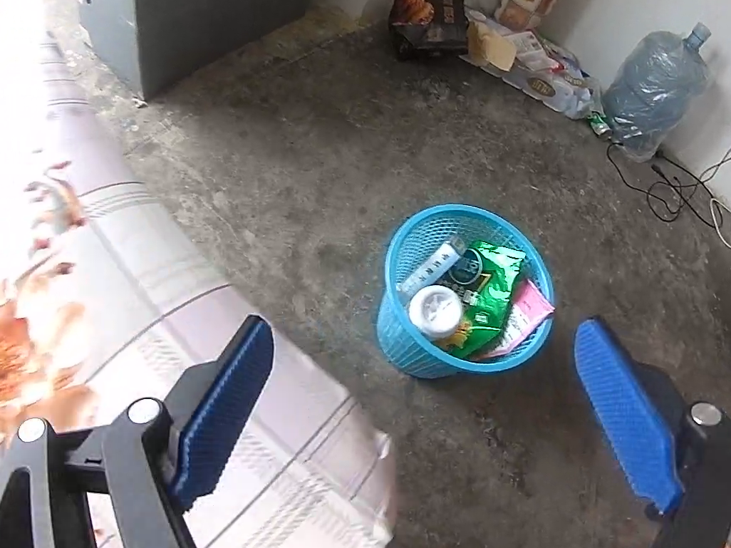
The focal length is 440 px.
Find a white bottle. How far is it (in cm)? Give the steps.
Pixel: (435, 312)
Edges: (410, 300), (460, 324)
Size in the image = sqrt((460 - 410)**2 + (324 - 300)**2) = 55 px
Physical size ~ 6.7 cm
Depth = focal length * physical size / size in the image = 440 * 6.7 / 55 = 53.6 cm
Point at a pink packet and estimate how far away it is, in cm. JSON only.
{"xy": [526, 312], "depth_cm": 61.7}
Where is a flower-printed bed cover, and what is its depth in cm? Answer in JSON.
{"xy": [63, 373], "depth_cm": 15.1}
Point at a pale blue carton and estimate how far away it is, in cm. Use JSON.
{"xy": [435, 266], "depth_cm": 62.1}
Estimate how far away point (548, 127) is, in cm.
124.8
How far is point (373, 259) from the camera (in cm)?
80.8
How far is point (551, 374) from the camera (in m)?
0.792
